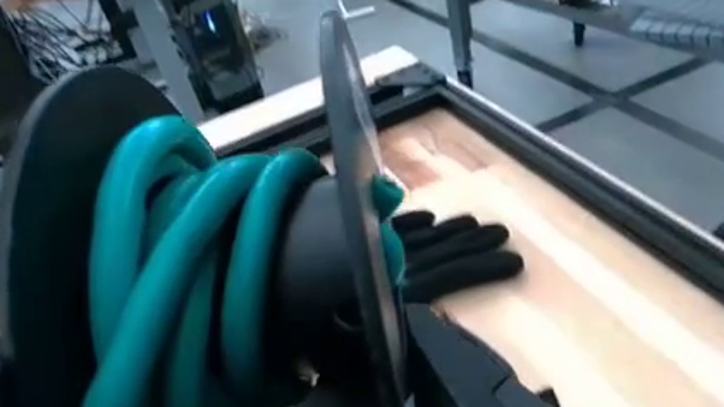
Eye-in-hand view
I want to know how far the surface at column 700, row 256 is from the camera. Use a full sentence.
The camera is separated from the surface at column 700, row 256 by 36.3 centimeters.

The surface at column 628, row 382 is less than 72 centimeters from camera, true? Write 1 for yes and 0 for no.
1

The surface at column 607, row 349: less than 50 centimeters from camera? Write 1 for yes and 0 for no.
1

Along the viewing direction, how far away is the surface at column 645, row 239? Use a full sentence.
Relative to the camera, the surface at column 645, row 239 sits at a depth of 39.9 centimeters.

which one is more distant the surface at column 566, row 387 or the surface at column 300, row 55
Use a full sentence.
Depth comparison of the surface at column 566, row 387 and the surface at column 300, row 55: the farther is the surface at column 300, row 55.

depth from camera for the surface at column 566, row 60
Use a full sentence.
The distance between the lens and the surface at column 566, row 60 is 240.5 centimeters.

